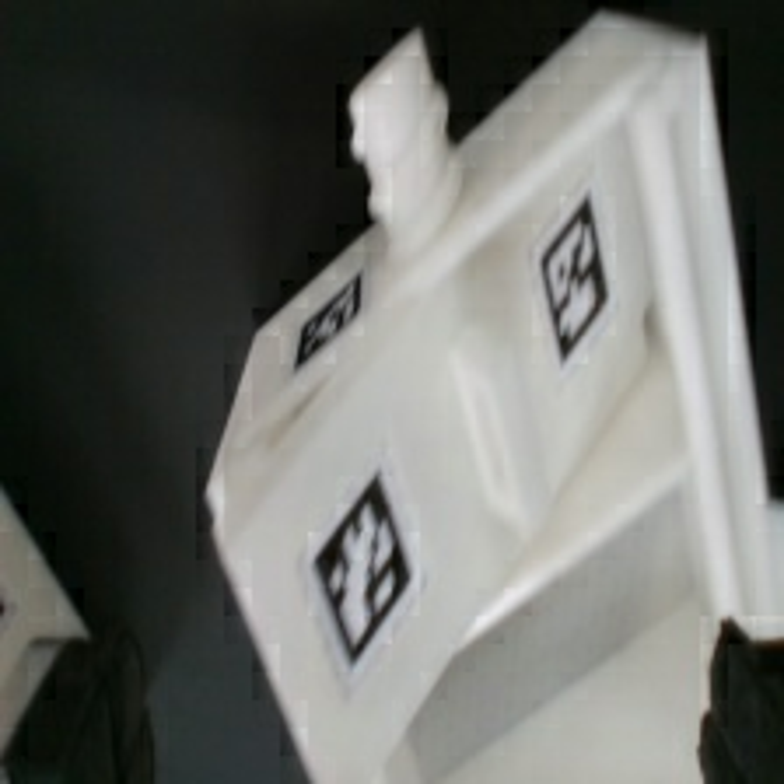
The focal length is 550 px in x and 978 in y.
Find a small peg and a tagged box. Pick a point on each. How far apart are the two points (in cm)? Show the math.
Small peg: pixel (404, 134), depth: about 13.5 cm
Tagged box: pixel (439, 421), depth: about 14.1 cm
Difference across the image: about 4.1 cm
Depth difference = 14.1 - 13.5 = 0.6 cm
Straight-line distance = sqrt(difference across the image^2 + depth difference^2) = sqrt(4.1^2 + 0.6^2) = 4.1 cm
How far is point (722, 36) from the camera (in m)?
0.17
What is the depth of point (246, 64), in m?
0.17
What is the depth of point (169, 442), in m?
0.19
